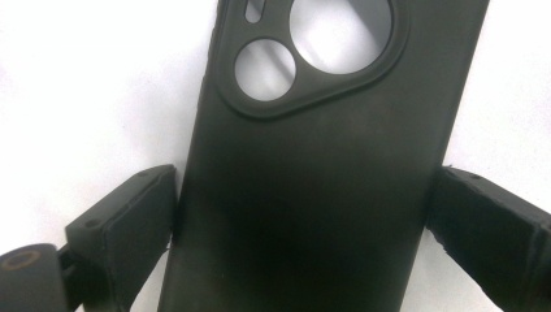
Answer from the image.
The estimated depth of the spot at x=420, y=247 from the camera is 10 centimetres.
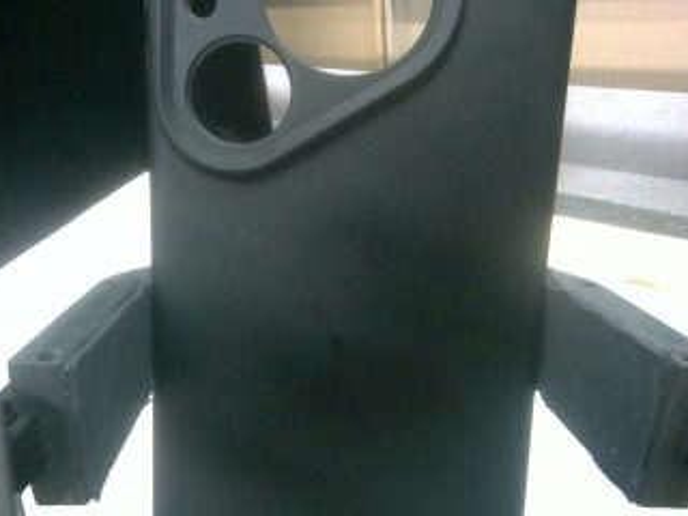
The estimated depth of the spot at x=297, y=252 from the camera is 8 centimetres.
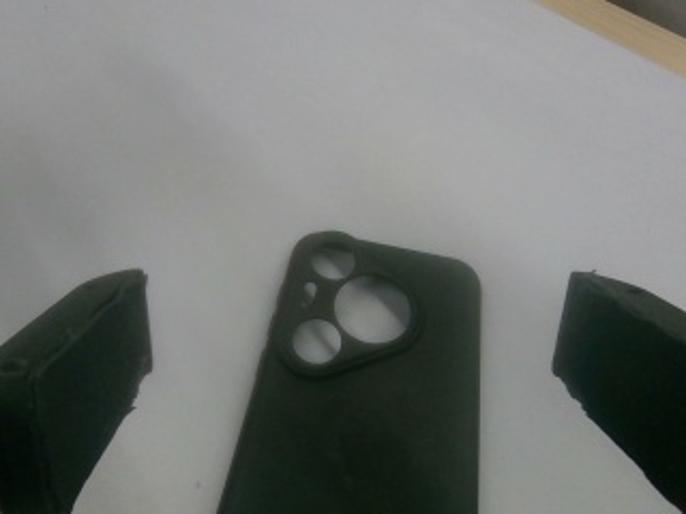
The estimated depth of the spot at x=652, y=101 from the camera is 29 centimetres.
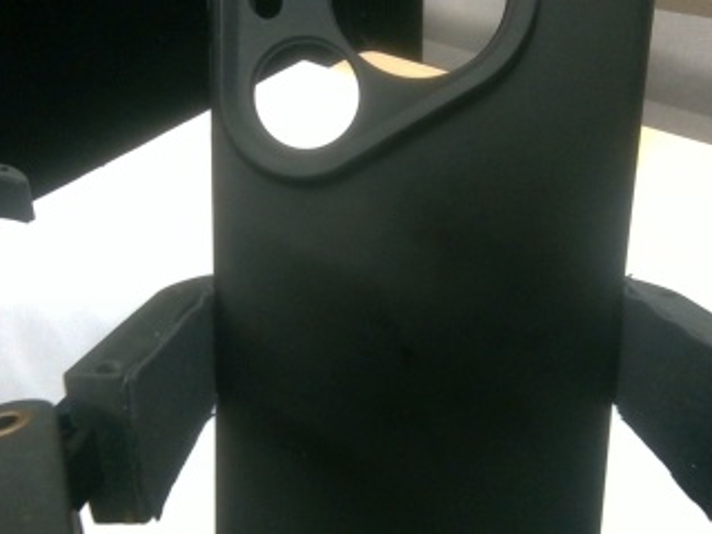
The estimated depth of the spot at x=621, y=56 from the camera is 7 centimetres.
